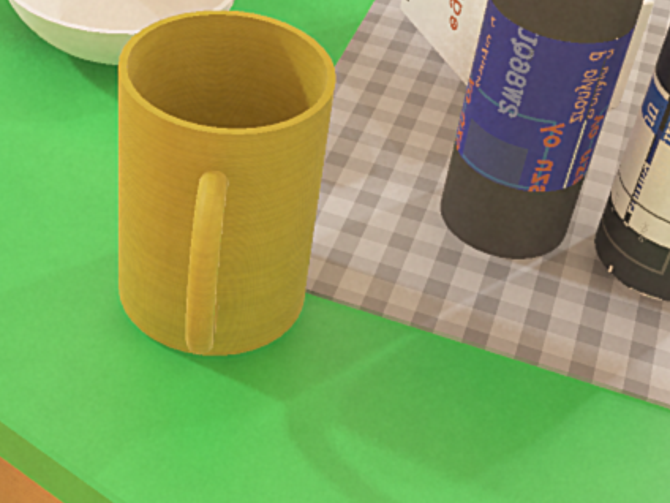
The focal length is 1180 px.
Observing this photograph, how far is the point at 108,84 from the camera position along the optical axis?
604 millimetres

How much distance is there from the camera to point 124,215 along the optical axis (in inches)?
17.79

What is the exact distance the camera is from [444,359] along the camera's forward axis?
49.0 centimetres

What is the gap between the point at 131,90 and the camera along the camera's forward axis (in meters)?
0.410

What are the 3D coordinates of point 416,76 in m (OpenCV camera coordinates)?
(0.044, -0.094, 0.637)

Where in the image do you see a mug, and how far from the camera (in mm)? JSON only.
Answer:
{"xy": [217, 170], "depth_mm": 409}

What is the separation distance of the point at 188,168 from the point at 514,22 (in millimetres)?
147

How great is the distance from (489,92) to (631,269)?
10.2 centimetres

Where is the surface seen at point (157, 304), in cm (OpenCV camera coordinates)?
(-7.0, 2.1, 46.1)

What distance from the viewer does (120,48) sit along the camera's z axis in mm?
576

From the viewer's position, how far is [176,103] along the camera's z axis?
47.4 cm

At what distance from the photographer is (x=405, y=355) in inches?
19.27

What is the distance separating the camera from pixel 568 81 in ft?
1.550
